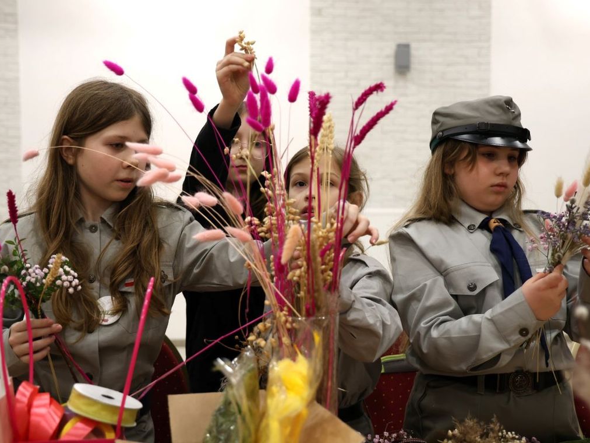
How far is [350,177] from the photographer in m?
2.29

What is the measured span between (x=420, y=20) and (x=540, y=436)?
6205 mm

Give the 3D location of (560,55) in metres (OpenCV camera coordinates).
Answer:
(2.86, -1.78, 7.36)

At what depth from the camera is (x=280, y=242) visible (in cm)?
120

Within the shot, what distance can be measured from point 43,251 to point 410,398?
1.15 m

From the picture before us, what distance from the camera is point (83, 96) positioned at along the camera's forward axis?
1.96 metres

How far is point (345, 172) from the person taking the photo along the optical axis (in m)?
1.15

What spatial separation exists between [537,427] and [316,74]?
19.1ft

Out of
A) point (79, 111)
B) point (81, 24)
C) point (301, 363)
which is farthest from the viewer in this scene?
point (81, 24)

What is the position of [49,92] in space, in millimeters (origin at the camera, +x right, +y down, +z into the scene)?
(-2520, -1323, 6951)

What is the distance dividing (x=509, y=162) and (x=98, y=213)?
124 cm

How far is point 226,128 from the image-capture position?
209 cm

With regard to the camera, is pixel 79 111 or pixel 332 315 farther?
pixel 79 111

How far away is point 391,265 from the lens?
205 centimetres

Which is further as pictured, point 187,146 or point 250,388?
point 187,146

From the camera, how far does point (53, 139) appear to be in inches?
78.9

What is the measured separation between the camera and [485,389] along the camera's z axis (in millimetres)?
1892

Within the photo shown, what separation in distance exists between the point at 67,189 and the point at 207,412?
1097 millimetres

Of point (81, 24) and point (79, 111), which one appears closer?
point (79, 111)

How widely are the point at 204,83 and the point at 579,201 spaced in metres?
5.98

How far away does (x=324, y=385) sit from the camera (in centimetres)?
108

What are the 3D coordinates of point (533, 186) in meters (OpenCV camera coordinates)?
(2.57, -0.38, 7.36)

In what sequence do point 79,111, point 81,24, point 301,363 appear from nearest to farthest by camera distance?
1. point 301,363
2. point 79,111
3. point 81,24
